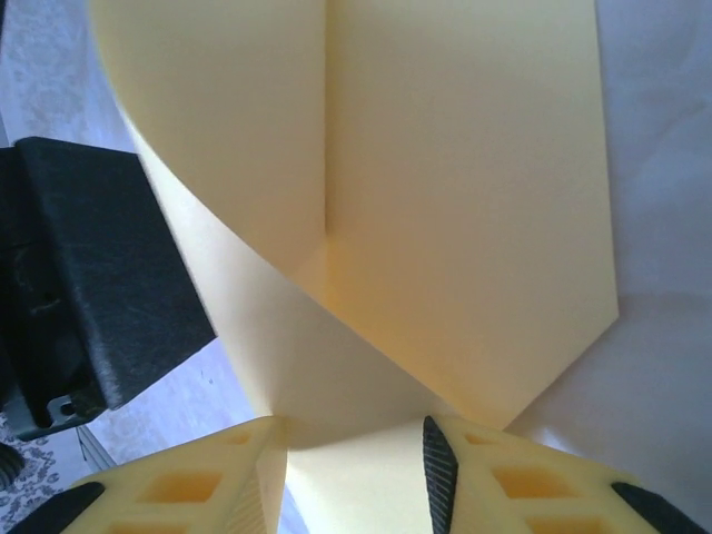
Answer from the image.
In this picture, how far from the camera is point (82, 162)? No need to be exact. Approx. 0.09m
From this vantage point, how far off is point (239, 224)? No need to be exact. Approx. 0.10m
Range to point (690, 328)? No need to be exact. Approx. 0.07m
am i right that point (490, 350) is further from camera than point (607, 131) Yes
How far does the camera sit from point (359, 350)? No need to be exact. Approx. 0.10m
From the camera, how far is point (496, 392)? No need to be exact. Approx. 0.10m
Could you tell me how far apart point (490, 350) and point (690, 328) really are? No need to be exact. Approx. 0.04m
